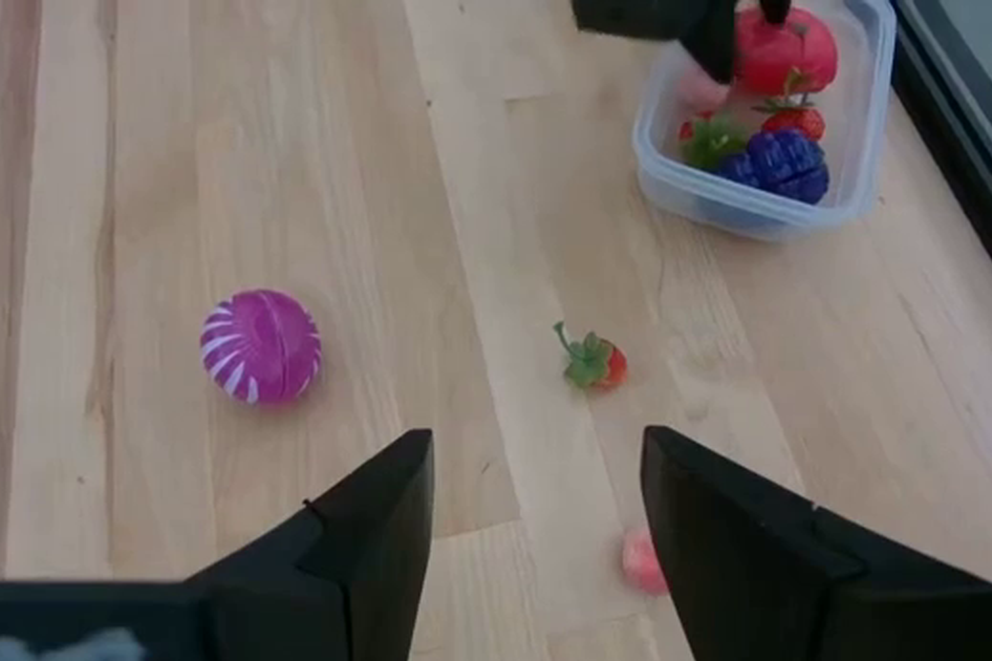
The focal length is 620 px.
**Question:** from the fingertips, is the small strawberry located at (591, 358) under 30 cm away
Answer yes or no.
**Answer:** yes

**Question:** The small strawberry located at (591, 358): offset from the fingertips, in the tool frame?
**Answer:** right 4.5 cm, then down 5.7 cm, then forward 19.1 cm

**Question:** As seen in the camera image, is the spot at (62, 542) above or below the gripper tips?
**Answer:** below

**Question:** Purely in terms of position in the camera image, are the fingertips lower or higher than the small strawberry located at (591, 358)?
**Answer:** lower

